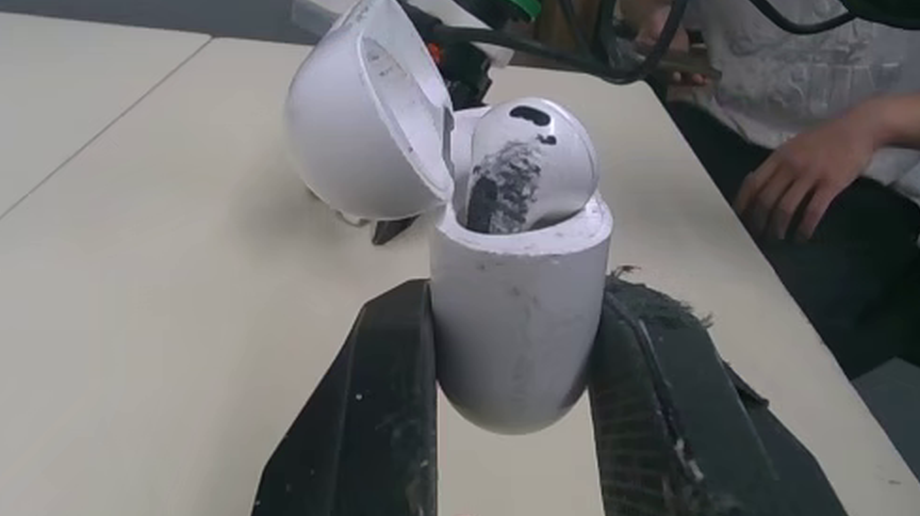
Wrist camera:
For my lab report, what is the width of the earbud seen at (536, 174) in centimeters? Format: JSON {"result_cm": 1.4}
